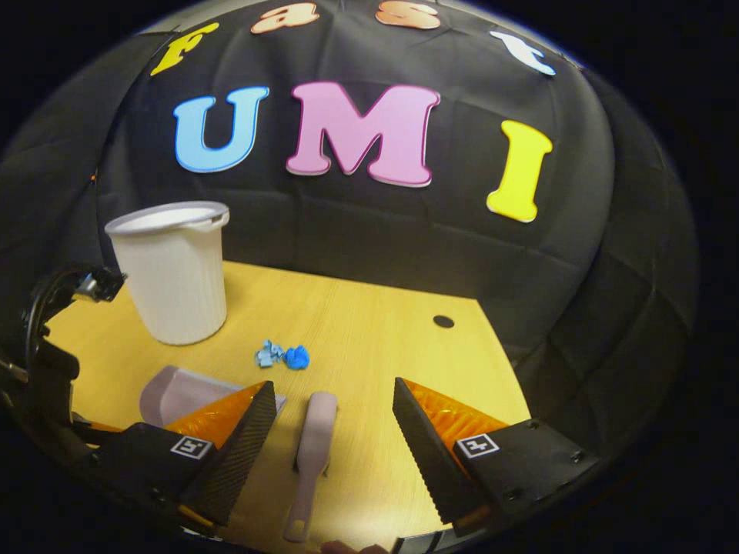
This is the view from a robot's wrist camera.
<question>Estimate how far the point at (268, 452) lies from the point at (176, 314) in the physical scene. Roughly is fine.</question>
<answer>~265 millimeters</answer>
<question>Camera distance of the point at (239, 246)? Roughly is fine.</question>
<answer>~635 millimeters</answer>
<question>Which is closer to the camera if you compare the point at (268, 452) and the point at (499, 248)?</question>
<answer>the point at (268, 452)</answer>
